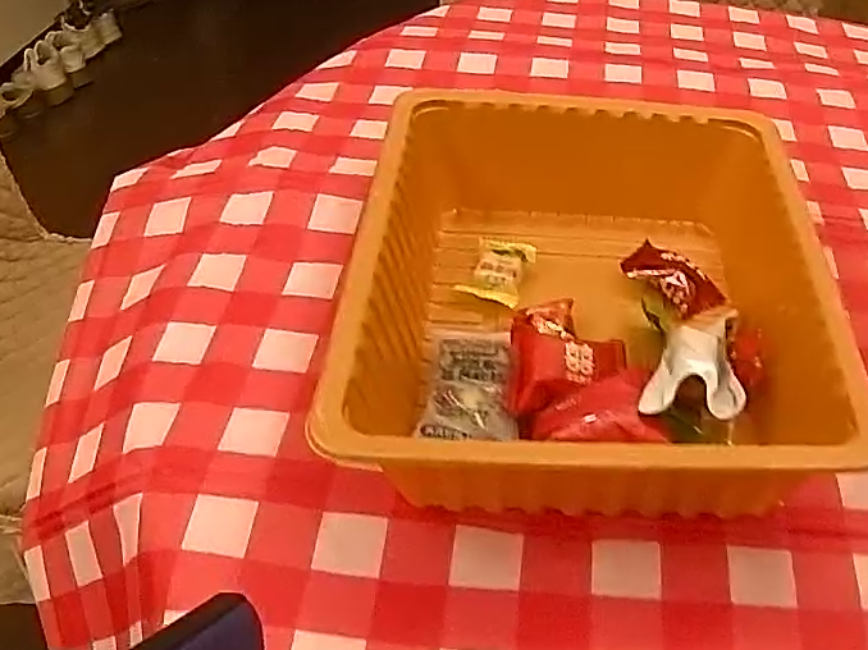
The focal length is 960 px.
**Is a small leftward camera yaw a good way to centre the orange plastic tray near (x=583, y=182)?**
no

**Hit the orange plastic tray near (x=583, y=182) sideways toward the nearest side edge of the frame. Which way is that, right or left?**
right

